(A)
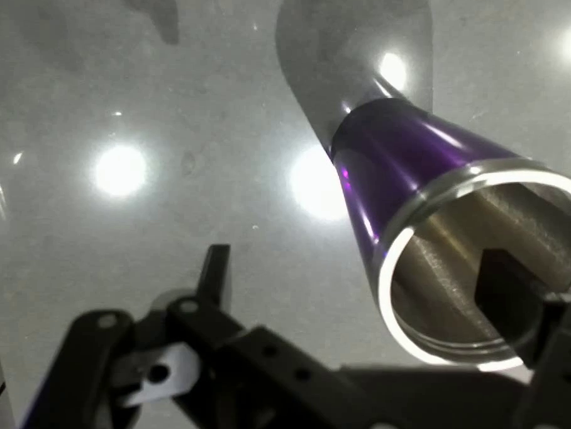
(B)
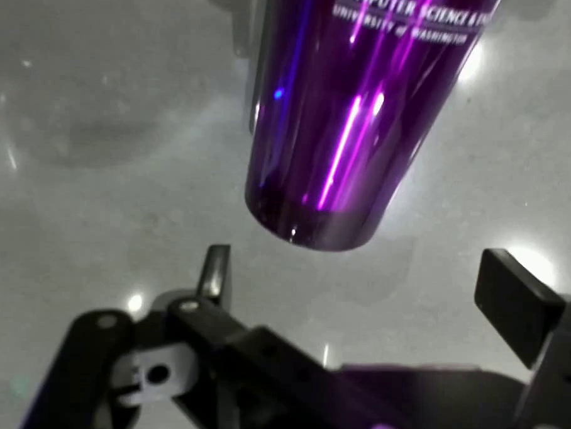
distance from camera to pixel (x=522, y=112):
23 cm
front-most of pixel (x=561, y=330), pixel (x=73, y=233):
pixel (x=561, y=330)
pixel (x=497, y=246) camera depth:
28 cm
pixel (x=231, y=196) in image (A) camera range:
32 cm
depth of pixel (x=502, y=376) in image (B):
10 cm
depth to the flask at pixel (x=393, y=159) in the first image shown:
20 cm
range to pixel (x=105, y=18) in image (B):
23 cm
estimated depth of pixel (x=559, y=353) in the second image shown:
9 cm
